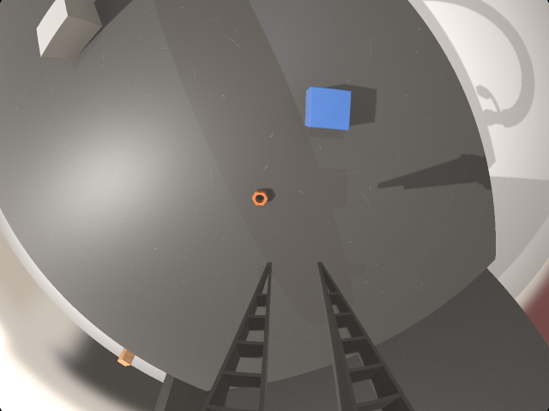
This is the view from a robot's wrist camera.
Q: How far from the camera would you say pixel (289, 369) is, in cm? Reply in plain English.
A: The estimated depth of pixel (289, 369) from the camera is 37 centimetres.
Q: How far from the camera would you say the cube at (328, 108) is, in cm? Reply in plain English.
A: The estimated depth of the cube at (328, 108) from the camera is 14 centimetres.
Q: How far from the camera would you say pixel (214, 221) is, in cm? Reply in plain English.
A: The estimated depth of pixel (214, 221) from the camera is 22 centimetres.
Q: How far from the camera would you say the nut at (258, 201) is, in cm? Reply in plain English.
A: The estimated depth of the nut at (258, 201) from the camera is 20 centimetres.
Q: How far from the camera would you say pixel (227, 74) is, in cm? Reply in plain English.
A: The estimated depth of pixel (227, 74) from the camera is 16 centimetres.
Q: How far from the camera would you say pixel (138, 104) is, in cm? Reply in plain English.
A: The estimated depth of pixel (138, 104) from the camera is 17 centimetres.
